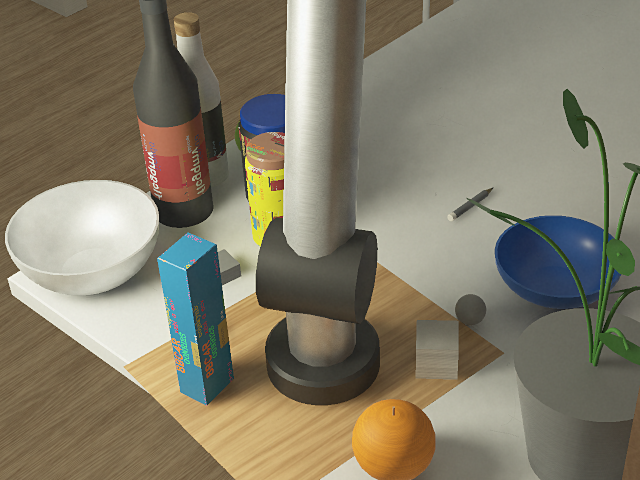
Relative to the camera, is the box at pixel (196,317) nearer than the bottle at pixel (171,125)?
yes
how far behind the surface at (571,433), depth-wise, is the pen at pixel (468,205)? Round it. Spell it out.
forty-two centimetres
What's the as-the-crow-flies distance from the surface at (571,433) to the block at pixel (437,349)? Round it. Spell it out.
twenty-one centimetres
Work out which of the block at pixel (437,349) and the surface at (76,344) is closer to the camera.
the block at pixel (437,349)
